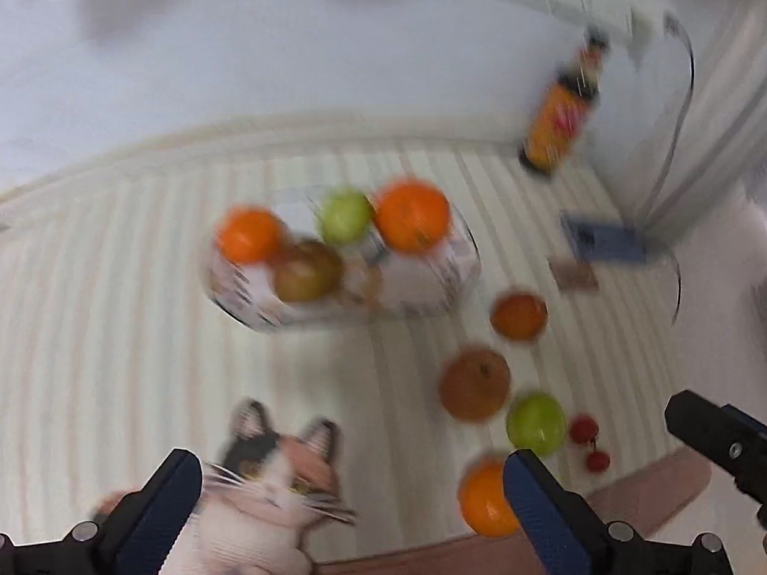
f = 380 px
<question>If you measured straight from the brown fruit at column 474, row 384 to the small brown card at column 573, row 276 with a ruler, what would you get? I need it in mm.</question>
<answer>About 243 mm</answer>
<question>width of the brownish fruit at column 308, row 270? I need it in mm.</question>
<answer>About 63 mm</answer>
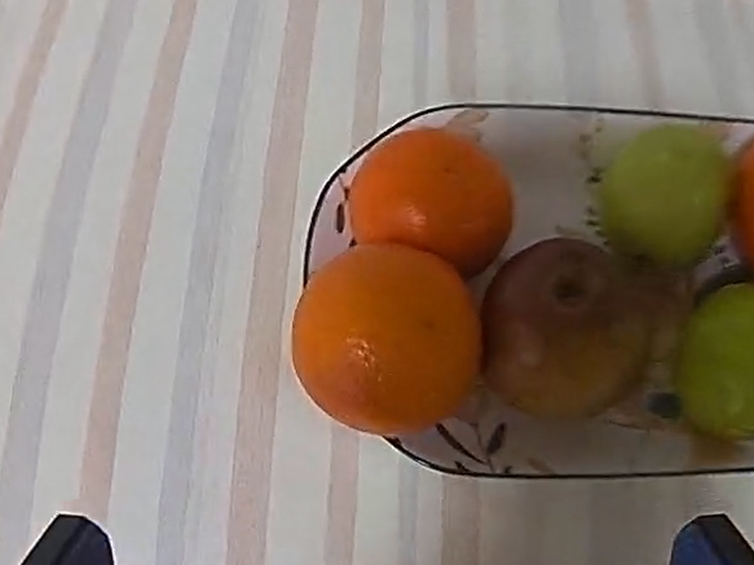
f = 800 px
<question>If you measured straight from the orange at column 384, row 341 to the brown fruit at column 564, row 313 with a ruler, what would you get? I need it in mm.</question>
<answer>About 61 mm</answer>
<question>width of the orange at column 384, row 341? I need it in mm.</question>
<answer>About 61 mm</answer>
